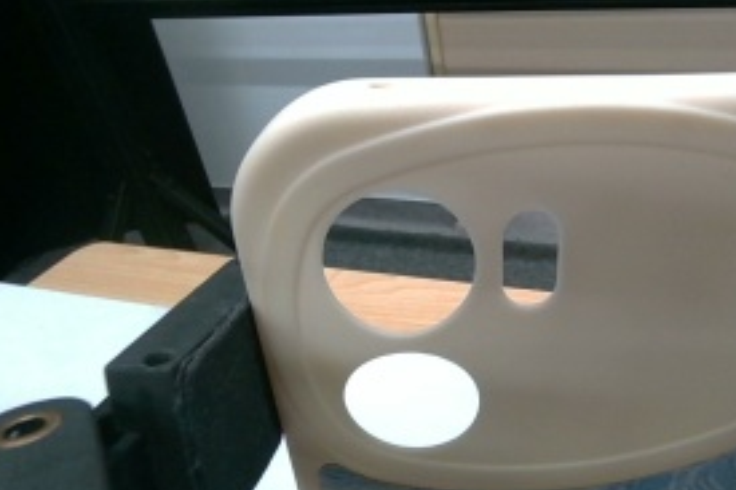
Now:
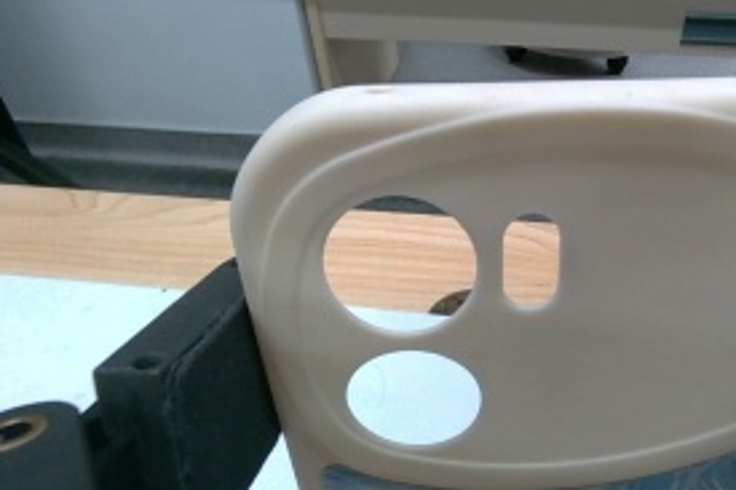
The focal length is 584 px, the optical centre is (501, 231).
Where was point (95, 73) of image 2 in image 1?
hidden
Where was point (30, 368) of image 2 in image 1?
hidden
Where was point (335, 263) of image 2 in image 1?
hidden
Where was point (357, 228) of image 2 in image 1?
hidden
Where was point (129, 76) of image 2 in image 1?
hidden
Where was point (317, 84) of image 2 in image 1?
hidden
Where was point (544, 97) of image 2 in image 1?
moved
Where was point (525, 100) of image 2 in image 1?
moved
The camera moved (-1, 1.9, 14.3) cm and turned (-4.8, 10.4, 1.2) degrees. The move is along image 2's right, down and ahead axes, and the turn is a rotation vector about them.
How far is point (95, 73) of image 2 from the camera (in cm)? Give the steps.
Match in image 1: hidden, so can't triangulate
Depth by eye ≈ 140.2 cm
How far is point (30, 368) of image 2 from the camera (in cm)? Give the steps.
Match in image 1: hidden, so can't triangulate
Depth by eye ≈ 24.4 cm
